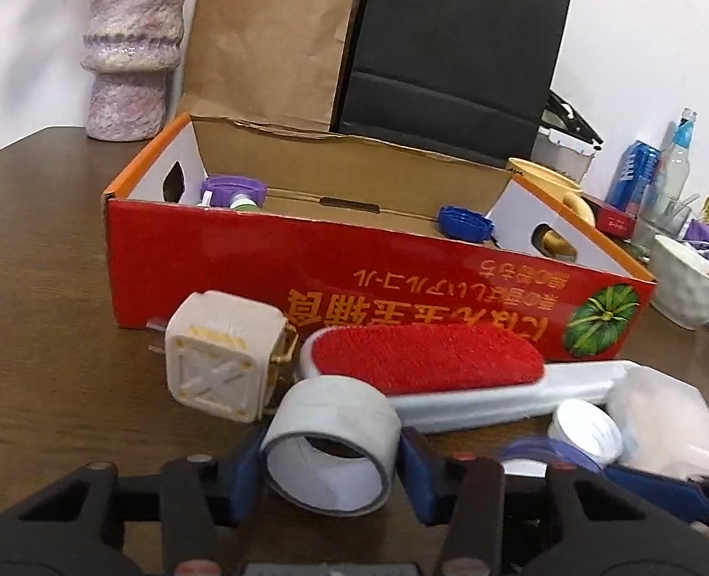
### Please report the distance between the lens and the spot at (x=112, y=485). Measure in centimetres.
8.1

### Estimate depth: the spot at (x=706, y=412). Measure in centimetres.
19.3

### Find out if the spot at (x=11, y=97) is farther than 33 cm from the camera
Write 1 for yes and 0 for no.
1

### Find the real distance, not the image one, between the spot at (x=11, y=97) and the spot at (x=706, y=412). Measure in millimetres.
897

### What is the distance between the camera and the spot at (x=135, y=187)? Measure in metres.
0.207

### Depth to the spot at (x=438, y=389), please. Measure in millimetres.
185

